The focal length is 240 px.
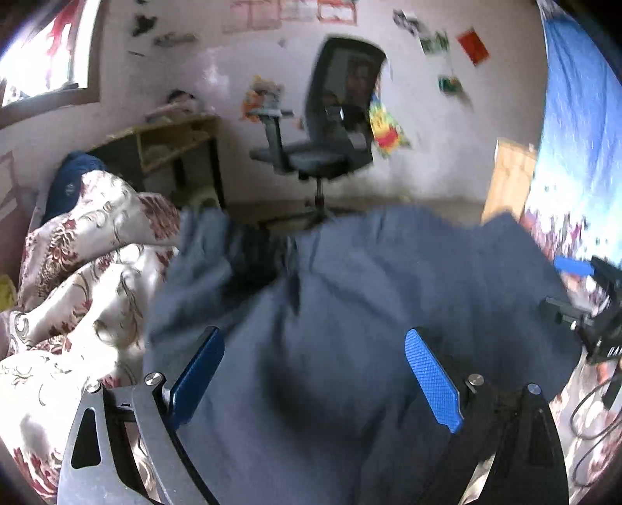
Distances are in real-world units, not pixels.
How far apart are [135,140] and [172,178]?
1.091 metres

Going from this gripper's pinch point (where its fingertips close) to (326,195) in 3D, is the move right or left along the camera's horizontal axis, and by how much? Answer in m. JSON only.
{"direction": "right", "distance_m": 0.110}

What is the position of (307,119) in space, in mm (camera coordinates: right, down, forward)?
(-19, -501, 739)

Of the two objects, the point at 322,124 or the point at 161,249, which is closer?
the point at 161,249

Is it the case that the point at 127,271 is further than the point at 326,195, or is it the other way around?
the point at 326,195

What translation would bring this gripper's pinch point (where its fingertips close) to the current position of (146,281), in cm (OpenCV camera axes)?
(-25.2, -0.4, 16.6)

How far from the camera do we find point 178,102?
3.544ft

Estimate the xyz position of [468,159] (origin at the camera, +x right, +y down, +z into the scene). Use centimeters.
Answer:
(144.0, -94.5, 171.3)

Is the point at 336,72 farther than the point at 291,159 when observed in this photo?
No

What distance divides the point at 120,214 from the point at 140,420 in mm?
449

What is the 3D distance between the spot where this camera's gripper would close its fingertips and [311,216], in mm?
1067

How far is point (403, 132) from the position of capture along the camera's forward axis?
1.573 m

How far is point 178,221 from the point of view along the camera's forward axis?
0.474 m

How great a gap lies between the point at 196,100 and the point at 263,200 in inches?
36.92

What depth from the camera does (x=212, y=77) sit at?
3.805 ft

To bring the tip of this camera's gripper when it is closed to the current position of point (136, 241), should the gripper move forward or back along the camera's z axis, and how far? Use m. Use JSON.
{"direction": "forward", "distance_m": 0.223}

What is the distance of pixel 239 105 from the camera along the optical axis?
132.9 centimetres

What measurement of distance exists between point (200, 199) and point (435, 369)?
55.21 inches

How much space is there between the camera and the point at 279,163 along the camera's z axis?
87.2cm

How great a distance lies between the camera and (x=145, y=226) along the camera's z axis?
0.375 metres

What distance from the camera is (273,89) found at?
130.0 centimetres

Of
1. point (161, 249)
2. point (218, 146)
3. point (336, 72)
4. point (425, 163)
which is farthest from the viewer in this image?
point (425, 163)

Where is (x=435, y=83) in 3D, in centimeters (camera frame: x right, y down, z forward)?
(98.4, -142.1, 131.8)

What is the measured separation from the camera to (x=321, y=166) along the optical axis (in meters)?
0.867

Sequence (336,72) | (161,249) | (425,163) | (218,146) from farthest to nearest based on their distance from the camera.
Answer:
1. (425,163)
2. (218,146)
3. (336,72)
4. (161,249)

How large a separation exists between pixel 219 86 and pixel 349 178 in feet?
3.963

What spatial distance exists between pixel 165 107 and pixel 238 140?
0.606 metres
